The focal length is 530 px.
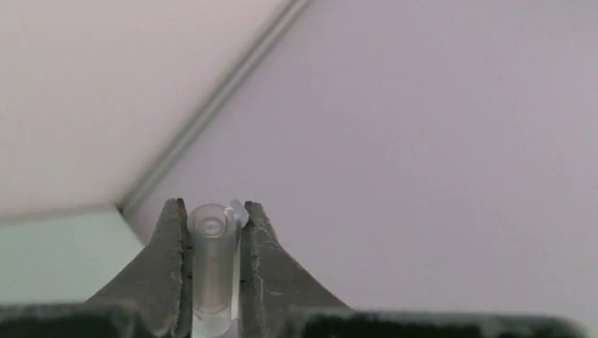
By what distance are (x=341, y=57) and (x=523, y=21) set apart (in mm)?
256

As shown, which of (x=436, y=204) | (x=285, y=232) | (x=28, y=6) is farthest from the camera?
(x=285, y=232)

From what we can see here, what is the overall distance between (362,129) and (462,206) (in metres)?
0.182

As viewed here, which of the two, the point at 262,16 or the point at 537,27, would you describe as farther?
the point at 262,16

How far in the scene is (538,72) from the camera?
0.752 m

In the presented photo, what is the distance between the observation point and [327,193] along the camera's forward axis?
2.803 feet

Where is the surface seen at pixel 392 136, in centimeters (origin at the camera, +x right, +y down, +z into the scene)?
(13.9, -4.9, 81.8)

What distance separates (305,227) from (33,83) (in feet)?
1.570

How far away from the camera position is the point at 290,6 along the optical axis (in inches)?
33.61

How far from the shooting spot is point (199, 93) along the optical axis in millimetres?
860

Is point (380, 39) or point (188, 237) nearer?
point (188, 237)

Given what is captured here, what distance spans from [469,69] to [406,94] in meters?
0.093

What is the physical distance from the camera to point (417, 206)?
2.652 ft

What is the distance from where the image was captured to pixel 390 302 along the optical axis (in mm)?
825

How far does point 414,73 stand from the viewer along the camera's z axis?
0.806m

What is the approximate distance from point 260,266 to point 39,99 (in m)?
0.580

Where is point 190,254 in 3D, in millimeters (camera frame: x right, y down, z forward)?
(-22, 17, 105)

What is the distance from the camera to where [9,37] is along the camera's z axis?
48.2 cm

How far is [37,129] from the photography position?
0.620 m

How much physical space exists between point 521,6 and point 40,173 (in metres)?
0.708

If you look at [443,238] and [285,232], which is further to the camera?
[285,232]

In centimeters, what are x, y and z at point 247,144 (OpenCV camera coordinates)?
(-9.0, -4.3, 89.9)

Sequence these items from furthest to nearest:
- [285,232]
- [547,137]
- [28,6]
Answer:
[285,232], [547,137], [28,6]
